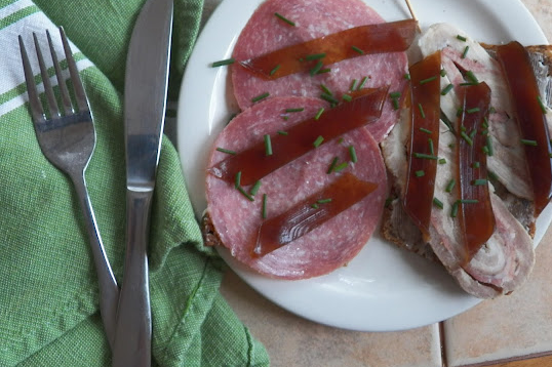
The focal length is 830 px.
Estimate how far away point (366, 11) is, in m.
0.423
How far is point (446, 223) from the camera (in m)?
0.406
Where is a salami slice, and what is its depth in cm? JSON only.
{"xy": [292, 191], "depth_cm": 40.3}
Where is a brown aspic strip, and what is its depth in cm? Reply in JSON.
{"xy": [424, 141], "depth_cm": 40.6}
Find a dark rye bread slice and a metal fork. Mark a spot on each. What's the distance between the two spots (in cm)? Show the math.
Dark rye bread slice: at (514, 203), depth ≈ 41.9 cm
Metal fork: at (71, 154), depth ≈ 37.7 cm
Offset in the image plane ≈ 21.4 cm
Depth offset = 41.9 − 37.7 = 4.2 cm
Total distance = √(offset in the image plane² + depth offset²) = √(21.4² + 4.2²) = 21.8 cm
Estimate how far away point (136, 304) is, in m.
0.378
